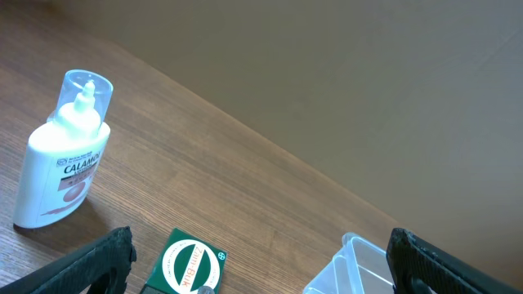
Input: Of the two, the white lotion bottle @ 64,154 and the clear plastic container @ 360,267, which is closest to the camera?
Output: the white lotion bottle
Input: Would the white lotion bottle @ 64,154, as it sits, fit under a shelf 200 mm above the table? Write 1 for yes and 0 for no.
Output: 1
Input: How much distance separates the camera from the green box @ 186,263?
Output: approximately 238 mm
